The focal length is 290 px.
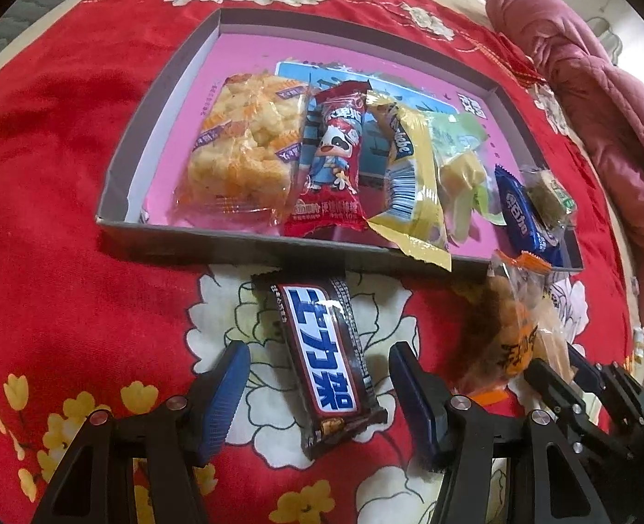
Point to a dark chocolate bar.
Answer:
(326, 363)

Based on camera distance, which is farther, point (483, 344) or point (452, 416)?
point (483, 344)

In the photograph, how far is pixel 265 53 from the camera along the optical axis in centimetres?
18.4

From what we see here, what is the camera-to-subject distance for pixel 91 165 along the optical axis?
117 mm

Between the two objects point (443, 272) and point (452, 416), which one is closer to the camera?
point (452, 416)

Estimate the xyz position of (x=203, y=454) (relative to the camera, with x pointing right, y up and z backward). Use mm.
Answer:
(-32, -52, -60)

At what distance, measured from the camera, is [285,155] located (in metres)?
0.11

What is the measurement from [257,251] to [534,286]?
0.15 metres

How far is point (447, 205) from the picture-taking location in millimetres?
154

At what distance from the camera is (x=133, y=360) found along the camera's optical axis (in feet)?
0.31

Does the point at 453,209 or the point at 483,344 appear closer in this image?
the point at 483,344

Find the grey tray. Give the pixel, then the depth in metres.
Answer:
(236, 245), 0.101 metres

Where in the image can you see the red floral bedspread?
(51, 280)

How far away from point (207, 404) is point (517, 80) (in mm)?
578

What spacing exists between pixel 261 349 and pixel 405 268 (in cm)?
7.3

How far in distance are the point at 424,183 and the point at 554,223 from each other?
124 mm

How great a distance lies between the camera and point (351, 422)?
0.11m

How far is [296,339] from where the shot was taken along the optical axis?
106 millimetres

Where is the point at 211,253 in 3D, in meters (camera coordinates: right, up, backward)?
(-0.043, 0.003, -0.106)

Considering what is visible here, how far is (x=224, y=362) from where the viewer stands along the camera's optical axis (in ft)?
0.31
